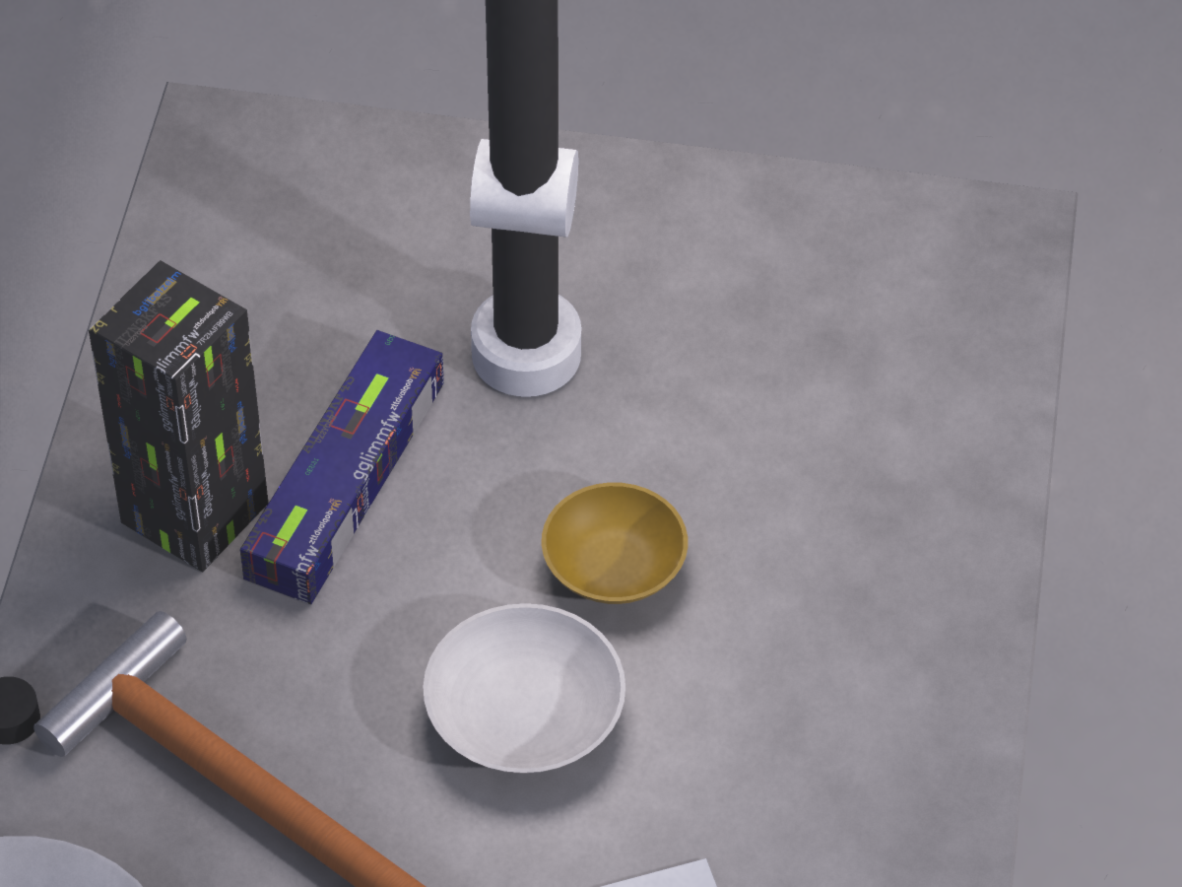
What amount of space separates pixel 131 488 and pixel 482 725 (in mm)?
276

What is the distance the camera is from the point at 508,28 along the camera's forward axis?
204.3 cm

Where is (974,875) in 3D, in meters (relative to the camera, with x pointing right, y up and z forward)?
(0.233, -0.263, 2.081)

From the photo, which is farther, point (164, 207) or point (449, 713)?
point (164, 207)

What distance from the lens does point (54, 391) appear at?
10.664 feet

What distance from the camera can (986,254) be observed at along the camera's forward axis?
238.7 cm

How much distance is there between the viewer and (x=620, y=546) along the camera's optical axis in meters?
2.226

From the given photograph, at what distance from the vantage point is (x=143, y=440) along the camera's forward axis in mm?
2137

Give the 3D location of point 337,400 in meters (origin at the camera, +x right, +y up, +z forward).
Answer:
(-0.167, 0.028, 2.258)

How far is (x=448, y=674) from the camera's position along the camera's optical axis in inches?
84.69

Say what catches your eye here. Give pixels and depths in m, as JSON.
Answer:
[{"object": "hammer", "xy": [206, 752], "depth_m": 2.102}, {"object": "box", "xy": [180, 414], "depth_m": 2.083}]

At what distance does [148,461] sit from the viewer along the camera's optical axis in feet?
7.064

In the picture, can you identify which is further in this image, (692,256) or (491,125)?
(692,256)

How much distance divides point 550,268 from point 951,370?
29.3cm

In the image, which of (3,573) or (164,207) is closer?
(164,207)

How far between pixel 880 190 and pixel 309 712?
584 millimetres

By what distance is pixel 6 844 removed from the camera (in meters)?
2.063

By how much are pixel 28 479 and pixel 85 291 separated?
0.761 ft
